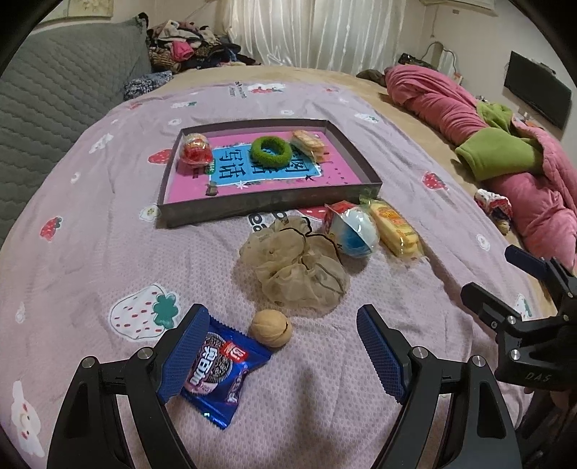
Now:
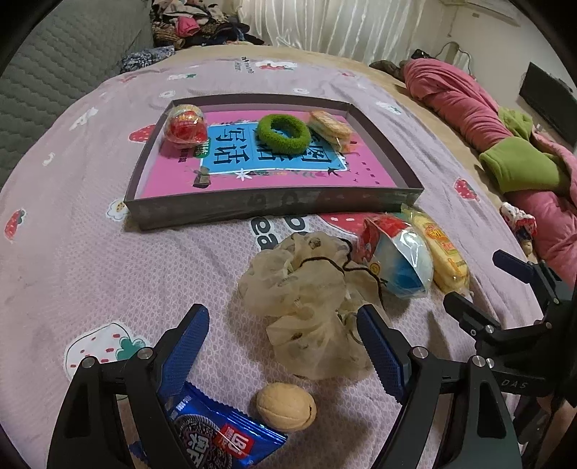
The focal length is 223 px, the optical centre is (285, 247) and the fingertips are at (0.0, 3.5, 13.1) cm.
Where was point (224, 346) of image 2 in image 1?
[230, 293]
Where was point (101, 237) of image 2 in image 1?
[138, 232]
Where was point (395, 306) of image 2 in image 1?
[353, 265]
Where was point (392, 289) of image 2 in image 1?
[346, 251]
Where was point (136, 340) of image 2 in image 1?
[169, 295]
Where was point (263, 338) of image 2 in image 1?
[257, 287]
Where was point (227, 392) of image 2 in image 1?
[232, 322]
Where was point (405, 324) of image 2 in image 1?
[363, 279]
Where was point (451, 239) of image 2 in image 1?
[408, 219]
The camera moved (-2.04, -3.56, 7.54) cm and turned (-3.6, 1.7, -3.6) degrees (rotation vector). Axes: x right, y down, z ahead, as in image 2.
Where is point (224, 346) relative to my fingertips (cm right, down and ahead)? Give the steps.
Same point in image 1: (230, 293)
Lens distortion: too large to triangulate
Depth by eye ≈ 12.8 cm
Right of the camera ≈ -3.9 cm
Down from the camera ≈ 6.3 cm
Offset = (right, down, depth) - fingertips = (-3.9, 6.3, 12.8) - (0.0, 3.5, 13.1) = (-3.9, 2.8, -0.3) cm
Between the fingers? no
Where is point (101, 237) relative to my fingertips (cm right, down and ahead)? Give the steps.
Same point in image 1: (138, 232)
Lens distortion: too large to triangulate
Depth by eye ≈ 15.4 cm
Right of the camera ≈ -17.0 cm
Down from the camera ≈ -0.9 cm
Offset = (right, down, depth) - fingertips = (-17.0, -0.9, 15.4) - (0.0, 3.5, 13.1) = (-17.0, -4.4, 2.3) cm
Between the fingers? no
